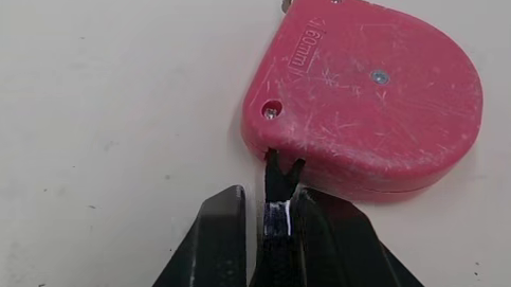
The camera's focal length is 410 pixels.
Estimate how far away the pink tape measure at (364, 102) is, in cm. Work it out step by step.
Real size ≈ 5.5 cm
Edges: (261, 61), (471, 145)
Size in pixels = √((471 - 261)² + (145 - 61)²) = 226 px
Depth = focal length · real size / size in pixels = 410 · 5.5 / 226 = 10.0 cm
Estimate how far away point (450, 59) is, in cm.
11.1
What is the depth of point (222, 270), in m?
0.066
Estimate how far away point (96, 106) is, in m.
0.117
